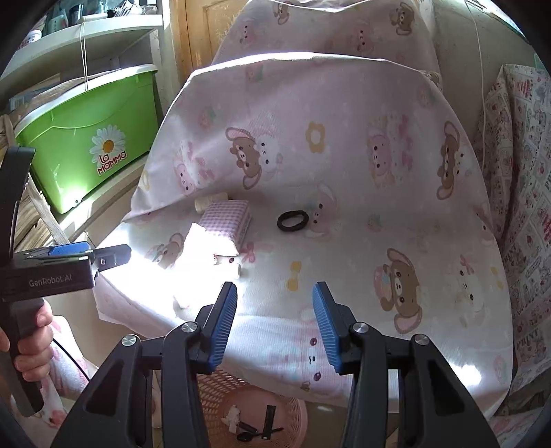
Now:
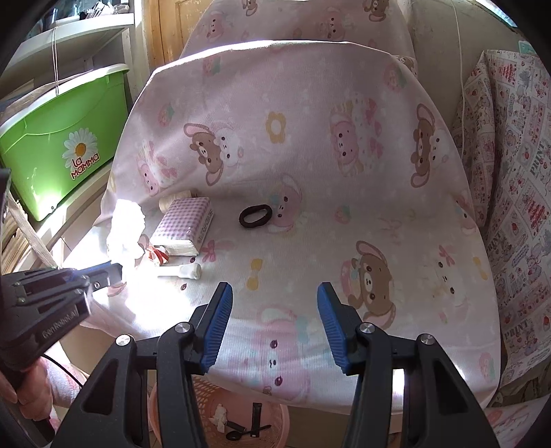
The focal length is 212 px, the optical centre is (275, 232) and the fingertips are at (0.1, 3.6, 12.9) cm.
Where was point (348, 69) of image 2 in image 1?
[385, 86]
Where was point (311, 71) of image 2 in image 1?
[351, 85]
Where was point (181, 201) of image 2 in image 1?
[220, 202]
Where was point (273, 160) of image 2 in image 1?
[311, 168]
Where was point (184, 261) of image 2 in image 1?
[222, 261]
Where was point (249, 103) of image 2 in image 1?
[291, 112]
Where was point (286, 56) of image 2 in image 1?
[327, 70]
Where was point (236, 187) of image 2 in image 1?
[273, 192]
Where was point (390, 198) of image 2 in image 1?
[418, 209]
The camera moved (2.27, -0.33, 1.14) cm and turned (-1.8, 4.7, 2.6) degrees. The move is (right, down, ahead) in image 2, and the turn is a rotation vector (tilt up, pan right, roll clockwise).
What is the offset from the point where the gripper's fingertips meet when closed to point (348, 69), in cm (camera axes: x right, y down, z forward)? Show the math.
In image 1: (385, 86)
Lens distortion: too large to triangulate
Depth ≈ 15.5 cm
Right of the camera ≈ 7.3 cm
Down from the camera ≈ -16.2 cm
Offset = (right, down, depth) − fingertips = (7.3, -16.2, 15.5) − (0.1, 3.6, 12.9) = (7.2, -19.8, 2.6) cm
Between the fingers? no
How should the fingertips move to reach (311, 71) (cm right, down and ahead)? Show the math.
In image 1: (351, 85)
Lens distortion: too large to triangulate
Depth ≈ 16.3 cm
Right of the camera ≈ 3.6 cm
Down from the camera ≈ -16.0 cm
Offset = (right, down, depth) − fingertips = (3.6, -16.0, 16.3) − (0.1, 3.6, 12.9) = (3.5, -19.6, 3.4) cm
Between the fingers? no
